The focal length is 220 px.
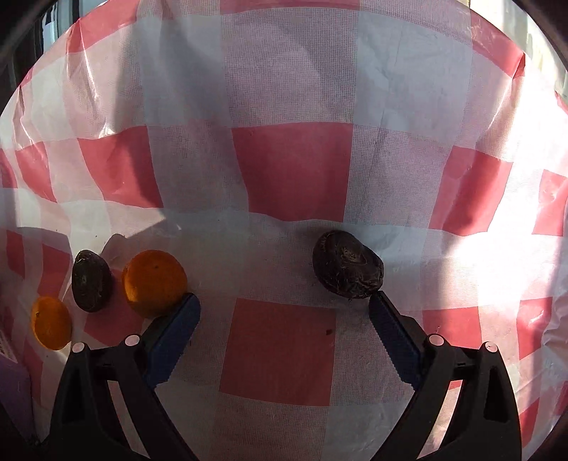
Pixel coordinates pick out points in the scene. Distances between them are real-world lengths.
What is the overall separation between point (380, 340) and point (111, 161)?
18.2 centimetres

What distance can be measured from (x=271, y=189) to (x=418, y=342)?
0.098 metres

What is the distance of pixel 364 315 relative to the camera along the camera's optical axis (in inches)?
4.38

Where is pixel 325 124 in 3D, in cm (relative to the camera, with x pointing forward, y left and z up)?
(8.6, -1.7, 4.8)

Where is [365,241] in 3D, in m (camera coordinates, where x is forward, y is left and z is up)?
(0.125, -0.048, -0.004)

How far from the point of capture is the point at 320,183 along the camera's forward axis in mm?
108

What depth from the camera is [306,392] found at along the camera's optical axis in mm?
88

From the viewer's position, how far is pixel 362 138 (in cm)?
9.0

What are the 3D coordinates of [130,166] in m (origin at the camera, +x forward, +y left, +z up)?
(0.095, 0.087, 0.038)

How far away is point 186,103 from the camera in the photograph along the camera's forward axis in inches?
2.96

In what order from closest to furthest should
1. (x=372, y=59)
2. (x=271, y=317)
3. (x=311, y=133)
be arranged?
(x=372, y=59), (x=311, y=133), (x=271, y=317)

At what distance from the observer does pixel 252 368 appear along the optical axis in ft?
0.312

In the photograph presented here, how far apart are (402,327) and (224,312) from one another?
91 mm

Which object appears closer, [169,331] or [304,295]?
[169,331]

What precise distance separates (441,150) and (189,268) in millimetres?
159

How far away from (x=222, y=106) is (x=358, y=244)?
0.311ft

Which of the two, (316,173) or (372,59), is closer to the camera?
(372,59)

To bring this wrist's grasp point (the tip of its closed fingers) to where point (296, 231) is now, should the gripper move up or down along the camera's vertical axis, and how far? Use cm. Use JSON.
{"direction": "up", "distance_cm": 3.9}

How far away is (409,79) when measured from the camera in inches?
2.55

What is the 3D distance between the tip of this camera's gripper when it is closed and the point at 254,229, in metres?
0.044

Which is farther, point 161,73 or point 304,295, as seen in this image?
point 304,295

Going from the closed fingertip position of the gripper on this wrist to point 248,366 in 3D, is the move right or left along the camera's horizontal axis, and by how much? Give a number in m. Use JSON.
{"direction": "left", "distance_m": 0.020}

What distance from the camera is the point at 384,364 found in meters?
0.094

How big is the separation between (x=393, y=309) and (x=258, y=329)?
69 millimetres

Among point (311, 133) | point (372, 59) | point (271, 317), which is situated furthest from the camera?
point (271, 317)

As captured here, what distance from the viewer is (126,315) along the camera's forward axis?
0.106 meters

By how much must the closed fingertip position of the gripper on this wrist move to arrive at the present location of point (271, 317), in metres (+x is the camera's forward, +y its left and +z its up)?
(-0.018, 0.009, -0.008)
